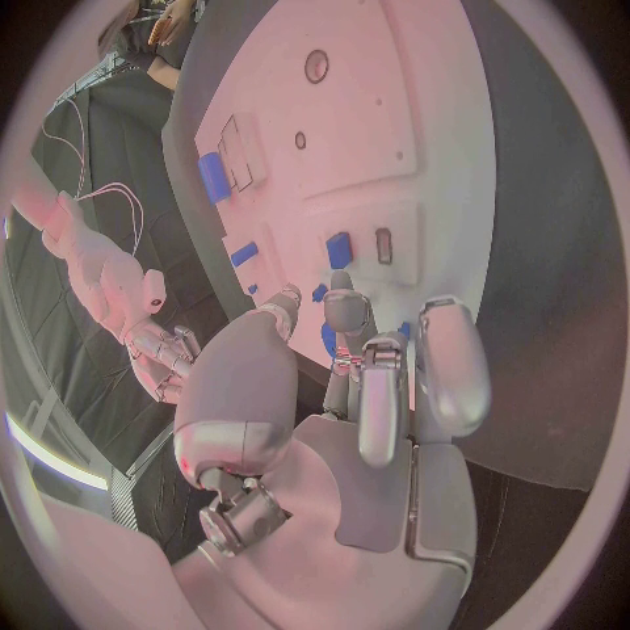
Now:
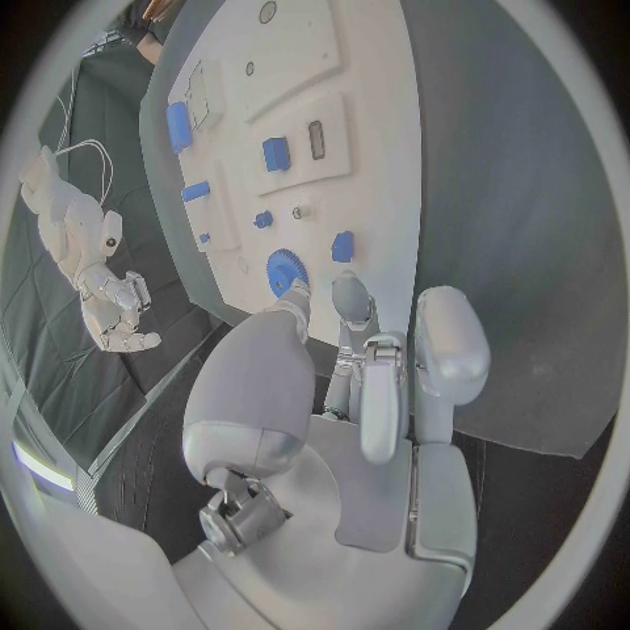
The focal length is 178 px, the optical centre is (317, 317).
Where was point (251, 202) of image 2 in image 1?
[306, 276]
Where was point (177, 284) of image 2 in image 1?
[213, 301]
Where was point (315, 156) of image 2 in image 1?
[381, 260]
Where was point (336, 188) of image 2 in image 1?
[399, 287]
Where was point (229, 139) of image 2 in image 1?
[277, 208]
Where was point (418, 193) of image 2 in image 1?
[474, 308]
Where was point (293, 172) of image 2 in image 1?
[355, 266]
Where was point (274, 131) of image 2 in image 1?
[335, 222]
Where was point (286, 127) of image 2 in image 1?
[349, 222]
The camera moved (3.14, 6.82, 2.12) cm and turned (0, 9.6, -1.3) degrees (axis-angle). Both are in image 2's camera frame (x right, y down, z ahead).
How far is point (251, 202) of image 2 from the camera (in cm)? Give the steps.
In image 1: (306, 276)
Lens distortion: too large to triangulate
Depth: about 19.5 cm
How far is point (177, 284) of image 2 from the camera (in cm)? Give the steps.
In image 1: (213, 301)
Lens distortion: too large to triangulate
Depth: about 97.1 cm
